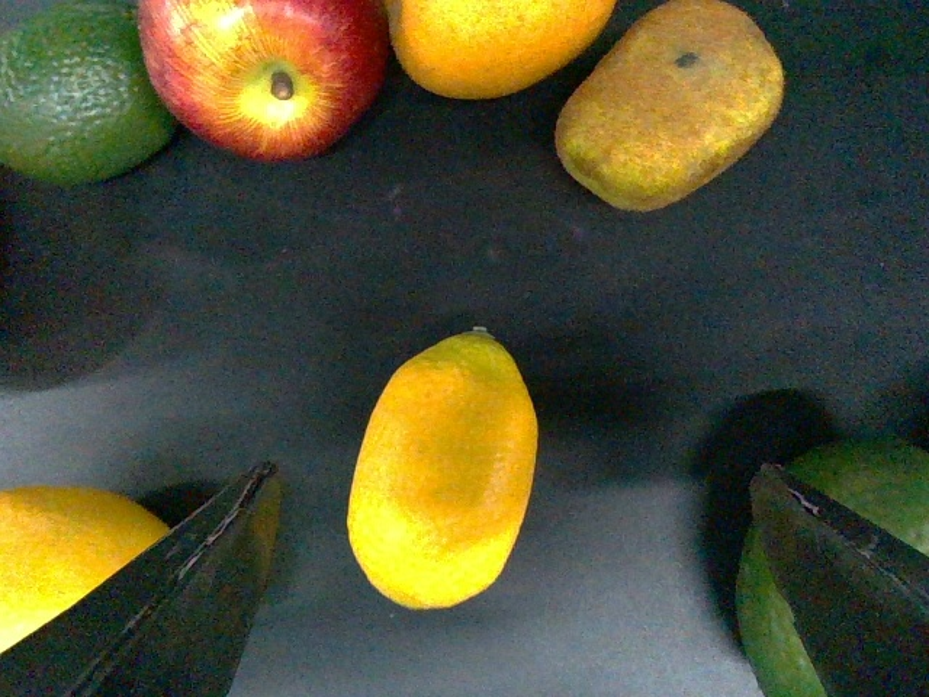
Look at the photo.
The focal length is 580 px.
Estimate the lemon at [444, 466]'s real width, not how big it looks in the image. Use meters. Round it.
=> 0.05 meters
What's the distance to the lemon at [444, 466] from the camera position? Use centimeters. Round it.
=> Maybe 16 centimeters.
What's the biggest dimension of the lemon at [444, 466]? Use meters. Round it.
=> That's around 0.08 meters.
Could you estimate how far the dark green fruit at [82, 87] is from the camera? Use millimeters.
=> I'd say 199 millimeters.
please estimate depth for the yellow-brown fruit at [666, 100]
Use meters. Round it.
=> Roughly 0.17 meters.
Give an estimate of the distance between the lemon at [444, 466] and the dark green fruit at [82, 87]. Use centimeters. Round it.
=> Just about 18 centimeters.
